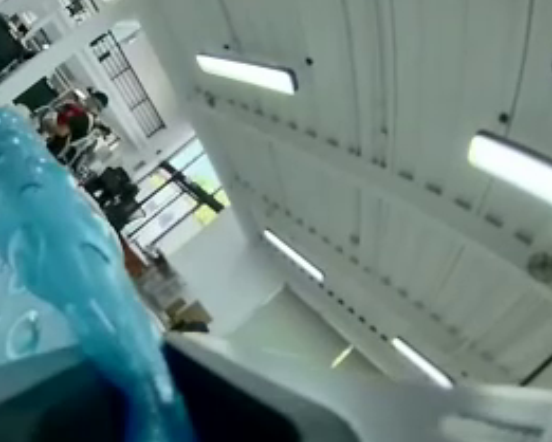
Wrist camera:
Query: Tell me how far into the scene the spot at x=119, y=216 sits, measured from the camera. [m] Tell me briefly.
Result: Roughly 4.54 metres.
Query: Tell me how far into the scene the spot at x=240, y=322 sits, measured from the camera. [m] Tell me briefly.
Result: Roughly 5.77 metres.
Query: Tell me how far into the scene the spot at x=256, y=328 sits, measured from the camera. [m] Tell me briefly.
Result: Roughly 5.92 metres.
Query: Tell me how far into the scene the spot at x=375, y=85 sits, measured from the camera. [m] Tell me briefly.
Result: Roughly 2.18 metres.
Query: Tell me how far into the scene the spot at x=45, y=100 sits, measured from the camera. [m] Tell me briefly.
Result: Roughly 2.73 metres.
